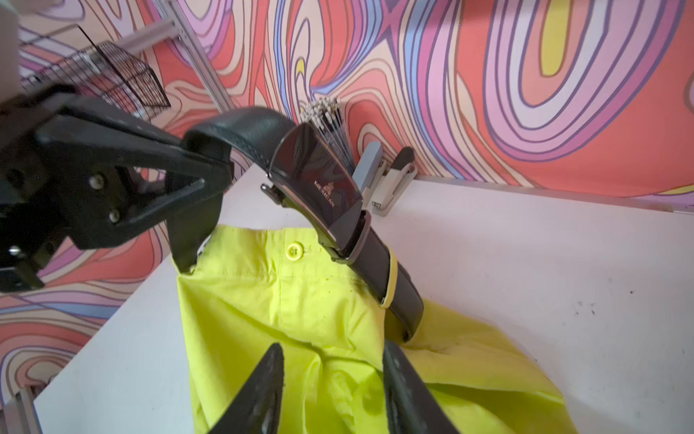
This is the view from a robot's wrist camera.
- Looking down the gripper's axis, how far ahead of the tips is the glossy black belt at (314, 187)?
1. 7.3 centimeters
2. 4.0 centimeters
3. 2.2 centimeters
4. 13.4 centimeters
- 1
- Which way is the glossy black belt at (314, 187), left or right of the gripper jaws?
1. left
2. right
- 1
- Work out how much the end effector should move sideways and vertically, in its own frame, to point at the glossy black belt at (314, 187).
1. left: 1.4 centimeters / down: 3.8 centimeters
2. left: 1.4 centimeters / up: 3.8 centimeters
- 2
